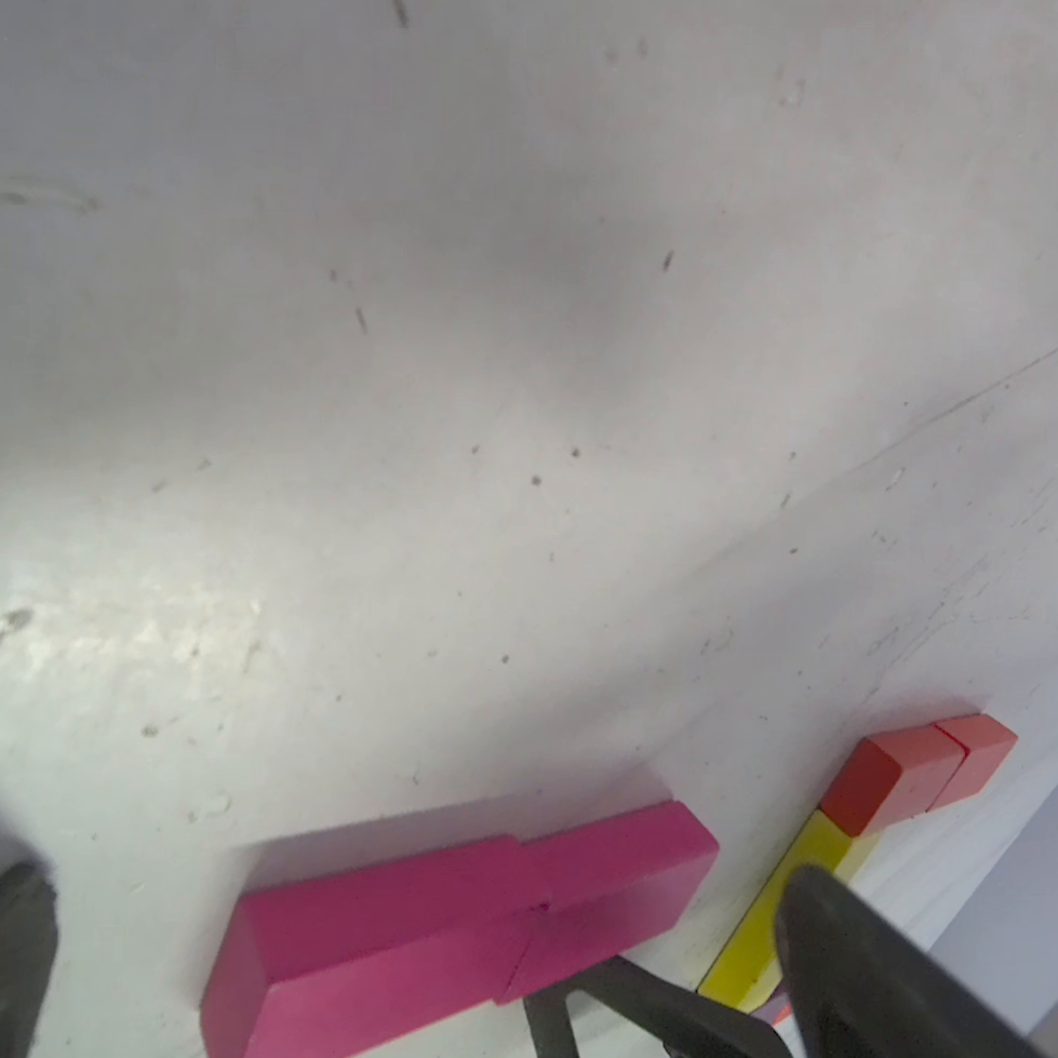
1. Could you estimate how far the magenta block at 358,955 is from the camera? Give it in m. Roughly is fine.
0.12
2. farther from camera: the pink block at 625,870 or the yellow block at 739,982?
yellow block
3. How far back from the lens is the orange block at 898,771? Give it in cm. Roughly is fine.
24
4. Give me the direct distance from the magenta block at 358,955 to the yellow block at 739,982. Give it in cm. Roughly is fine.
22
